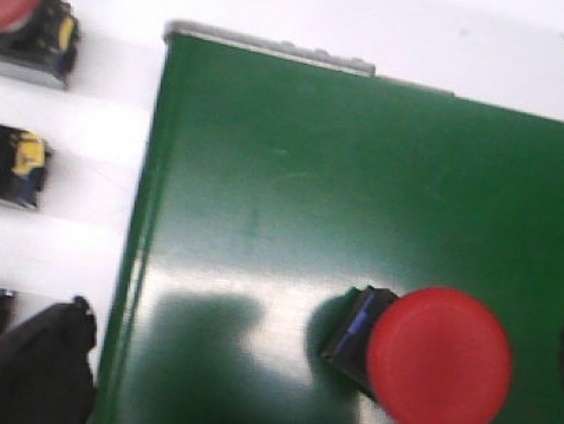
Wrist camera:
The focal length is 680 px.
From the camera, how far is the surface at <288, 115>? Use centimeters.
~25.3cm
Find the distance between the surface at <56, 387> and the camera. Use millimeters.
~95mm
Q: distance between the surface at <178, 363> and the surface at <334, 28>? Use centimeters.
~18.1cm
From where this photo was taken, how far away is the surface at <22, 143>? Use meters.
~0.277m
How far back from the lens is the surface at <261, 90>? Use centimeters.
~25.3cm
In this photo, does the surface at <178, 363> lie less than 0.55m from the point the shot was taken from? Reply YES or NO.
YES
